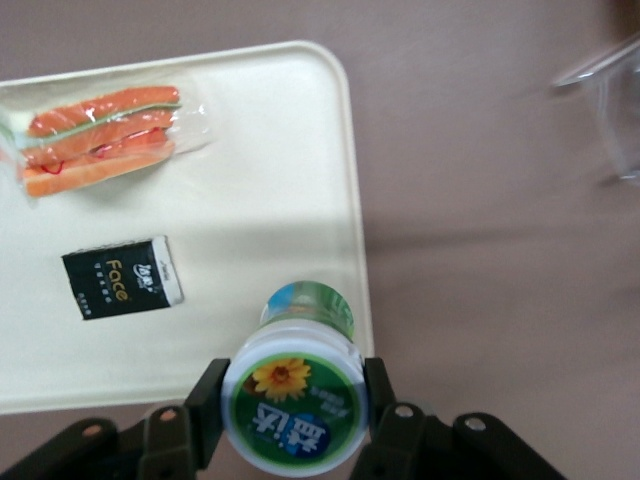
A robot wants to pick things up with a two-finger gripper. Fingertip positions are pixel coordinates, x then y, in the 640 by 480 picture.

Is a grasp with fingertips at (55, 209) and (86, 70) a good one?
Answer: Yes

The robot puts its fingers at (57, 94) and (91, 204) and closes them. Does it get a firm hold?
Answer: Yes

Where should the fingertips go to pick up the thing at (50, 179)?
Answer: [[85, 65], [85, 221]]

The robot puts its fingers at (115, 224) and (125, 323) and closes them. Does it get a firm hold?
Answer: Yes

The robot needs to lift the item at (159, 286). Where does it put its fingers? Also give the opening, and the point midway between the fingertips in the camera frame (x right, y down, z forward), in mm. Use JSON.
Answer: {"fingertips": [[123, 318], [138, 225]], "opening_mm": 82, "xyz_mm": [-156, 26, 308]}

